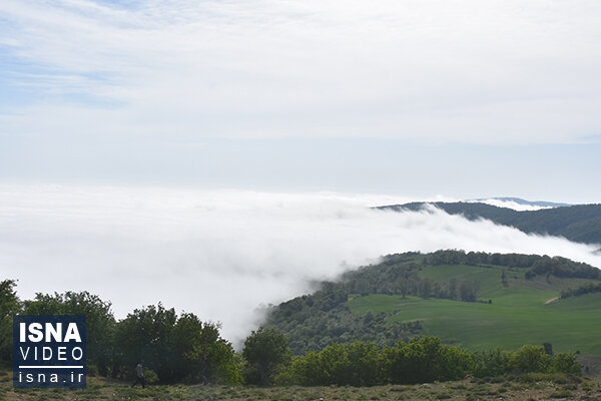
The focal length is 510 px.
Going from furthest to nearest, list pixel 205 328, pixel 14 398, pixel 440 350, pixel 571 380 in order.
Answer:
pixel 440 350 > pixel 205 328 > pixel 571 380 > pixel 14 398

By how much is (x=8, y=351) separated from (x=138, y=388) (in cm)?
2758

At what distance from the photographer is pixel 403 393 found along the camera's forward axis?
46562 mm

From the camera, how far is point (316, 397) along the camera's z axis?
45031 mm

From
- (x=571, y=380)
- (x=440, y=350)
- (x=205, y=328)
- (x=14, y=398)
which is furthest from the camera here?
(x=440, y=350)

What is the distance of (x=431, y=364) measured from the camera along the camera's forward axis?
70562mm

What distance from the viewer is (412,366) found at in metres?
70.1

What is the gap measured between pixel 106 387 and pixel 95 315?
77.1 feet

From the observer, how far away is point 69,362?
6150cm

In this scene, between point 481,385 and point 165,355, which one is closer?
point 481,385

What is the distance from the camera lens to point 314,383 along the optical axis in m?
66.4

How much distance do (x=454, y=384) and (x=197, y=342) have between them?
2693 centimetres

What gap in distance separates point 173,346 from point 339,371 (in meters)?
22.2

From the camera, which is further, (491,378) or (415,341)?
(415,341)

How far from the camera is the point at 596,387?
42.2 meters

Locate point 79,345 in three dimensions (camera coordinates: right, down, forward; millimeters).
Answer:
(-28258, 18518, 65312)

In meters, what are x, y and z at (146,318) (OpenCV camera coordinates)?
(-20.12, 15.40, 66.81)

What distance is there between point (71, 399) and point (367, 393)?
25.5 meters

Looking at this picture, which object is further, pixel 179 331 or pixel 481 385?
pixel 179 331

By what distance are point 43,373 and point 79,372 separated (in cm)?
527

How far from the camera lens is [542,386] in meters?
44.2

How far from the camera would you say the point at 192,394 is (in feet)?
153

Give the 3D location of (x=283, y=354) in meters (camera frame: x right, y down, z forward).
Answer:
(-2.46, 22.85, 75.88)
